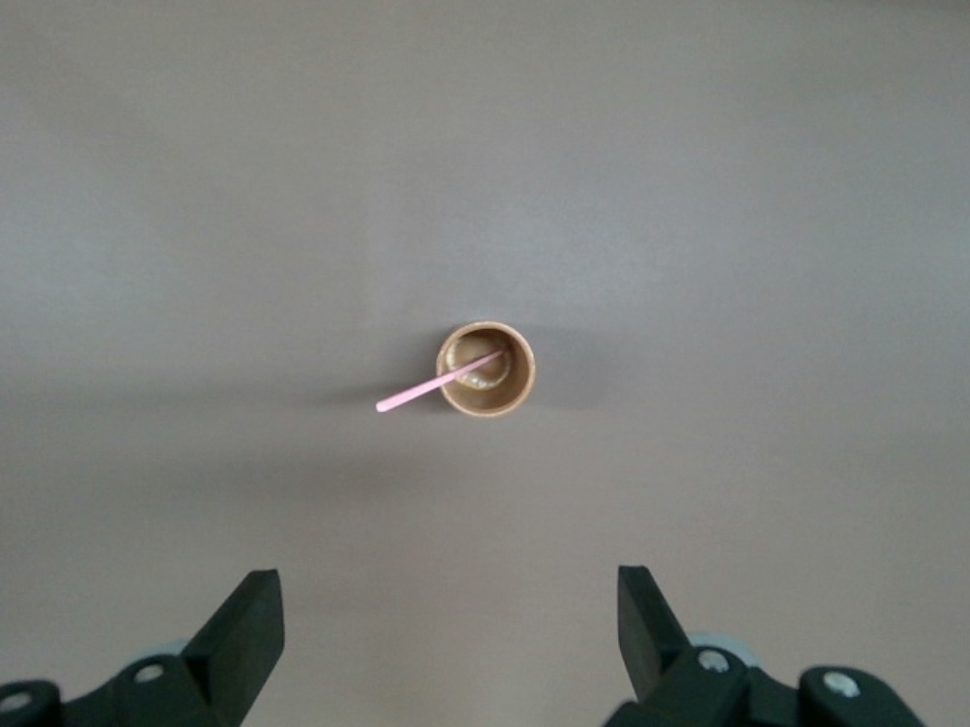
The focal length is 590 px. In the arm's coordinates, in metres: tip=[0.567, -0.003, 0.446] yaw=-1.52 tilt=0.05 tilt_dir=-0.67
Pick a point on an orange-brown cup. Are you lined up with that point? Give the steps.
Orange-brown cup: pixel (496, 386)
Where the gripper would land: (459, 400)
Gap right in the picture ≈ 0.035 m
Gap up in the picture ≈ 0.006 m
Picture right, in the arm's axes = (cos(yaw), sin(yaw)) = (cos(-1.52), sin(-1.52)) = (0.051, -0.999)
Picture up, in the arm's axes = (-sin(yaw), cos(yaw)) = (0.999, 0.051)
Move = gap right × picture right + gap up × picture up = 0.035 × (0.051, -0.999) + 0.006 × (0.999, 0.051) = (0.008, -0.035) m
New position = tip + move = (0.567, -0.003) + (0.008, -0.035) = (0.575, -0.038) m
Length of the move = √(0.008² + (-0.035)²) = 0.036 m
Lined up (within 0.02 m)? 0.036 ≥ 0.02, so no
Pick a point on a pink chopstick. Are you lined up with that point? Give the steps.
Pink chopstick: pixel (391, 402)
Where the gripper would land: (459, 400)
Gap right in the picture ≈ -0.059 m
Gap up in the picture ≈ 0.002 m
Picture right, in the arm's axes = (cos(yaw), sin(yaw)) = (cos(-1.52), sin(-1.52)) = (0.051, -0.999)
Picture up, in the arm's axes = (-sin(yaw), cos(yaw)) = (0.999, 0.051)
Move = gap right × picture right + gap up × picture up = -0.059 × (0.051, -0.999) + 0.002 × (0.999, 0.051) = (-0.001, 0.059) m
New position = tip + move = (0.567, -0.003) + (-0.001, 0.059) = (0.566, 0.056) m
Length of the move = √((-0.001)² + 0.059²) = 0.059 m
Lined up (within 0.02 m)? 0.059 ≥ 0.02, so no
